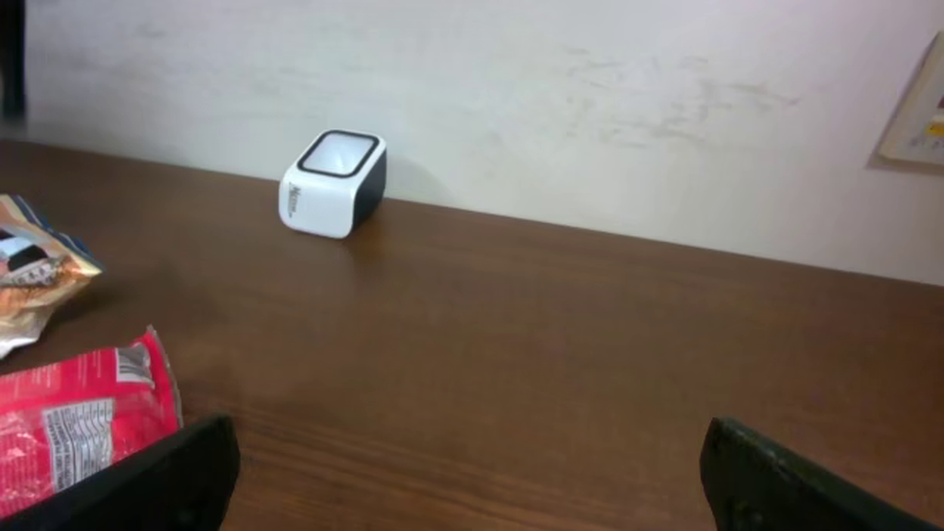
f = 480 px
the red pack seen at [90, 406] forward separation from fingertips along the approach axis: 12.2 cm
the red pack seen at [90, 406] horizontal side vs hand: Left
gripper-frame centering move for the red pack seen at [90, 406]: Left 19.8 cm, down 10.0 cm
